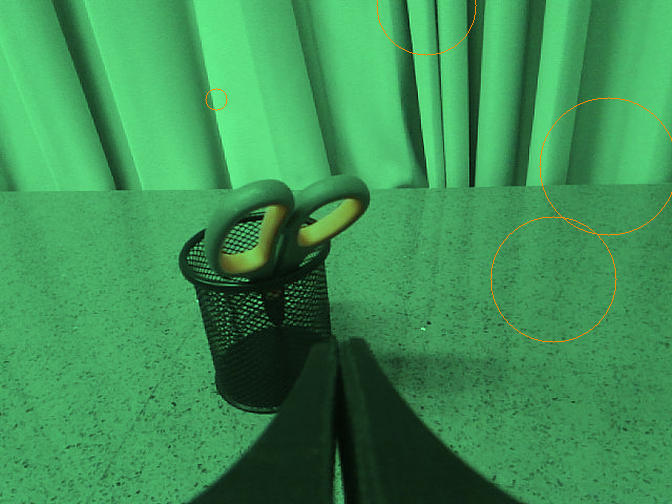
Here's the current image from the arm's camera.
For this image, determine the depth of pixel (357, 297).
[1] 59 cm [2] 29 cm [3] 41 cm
[3] 41 cm

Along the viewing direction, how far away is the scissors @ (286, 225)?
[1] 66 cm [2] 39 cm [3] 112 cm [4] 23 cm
[4] 23 cm

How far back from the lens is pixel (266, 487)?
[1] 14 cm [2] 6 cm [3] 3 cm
[2] 6 cm

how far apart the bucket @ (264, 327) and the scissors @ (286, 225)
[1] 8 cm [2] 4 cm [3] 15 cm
[1] 8 cm

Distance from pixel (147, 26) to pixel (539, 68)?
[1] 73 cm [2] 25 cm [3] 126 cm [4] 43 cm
[4] 43 cm

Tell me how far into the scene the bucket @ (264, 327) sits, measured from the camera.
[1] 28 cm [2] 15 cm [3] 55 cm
[1] 28 cm

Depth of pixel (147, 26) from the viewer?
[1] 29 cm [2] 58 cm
[2] 58 cm

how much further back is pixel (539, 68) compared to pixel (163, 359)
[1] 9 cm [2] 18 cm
[2] 18 cm

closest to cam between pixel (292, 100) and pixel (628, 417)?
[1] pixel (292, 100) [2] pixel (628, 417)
[2] pixel (628, 417)

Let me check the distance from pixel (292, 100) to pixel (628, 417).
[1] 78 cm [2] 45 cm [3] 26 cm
[2] 45 cm

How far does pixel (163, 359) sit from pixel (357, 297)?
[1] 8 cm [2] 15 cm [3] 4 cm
[2] 15 cm

